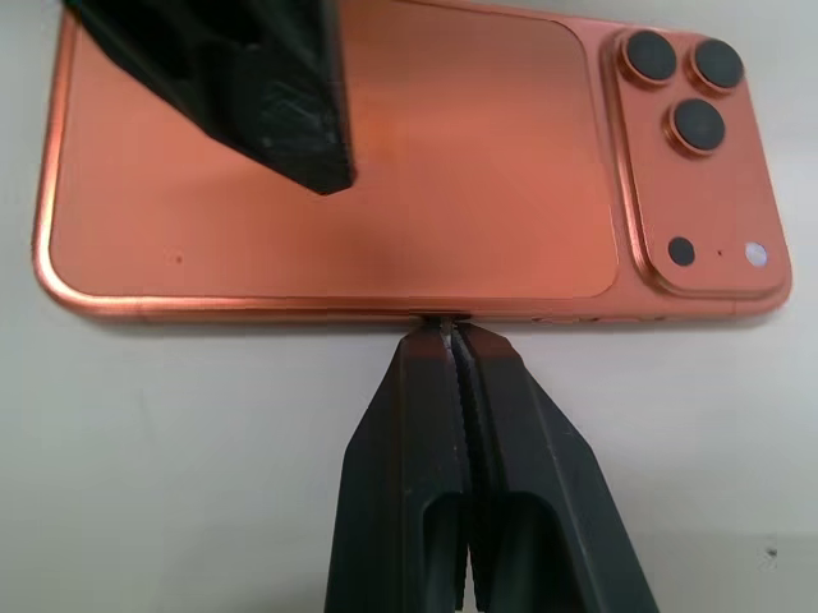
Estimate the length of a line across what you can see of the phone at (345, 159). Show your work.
Real span ≈ 15.2 cm
Endpoints: (45, 159), (765, 161)
Span in pixels = √((765 − 45)² + (161 − 159)²) = 720 px
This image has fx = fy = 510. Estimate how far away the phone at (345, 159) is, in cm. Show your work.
Depth = focal length × real span ÷ span in pixels = 510 × 15.2 ÷ 720 = 10.8 cm
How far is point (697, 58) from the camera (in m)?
0.118
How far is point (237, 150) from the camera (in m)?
0.070
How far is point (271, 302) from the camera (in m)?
0.086
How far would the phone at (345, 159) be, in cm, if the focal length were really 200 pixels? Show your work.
Depth = focal length × real span ÷ span in pixels = 200 × 15.2 ÷ 720 = 4.2 cm
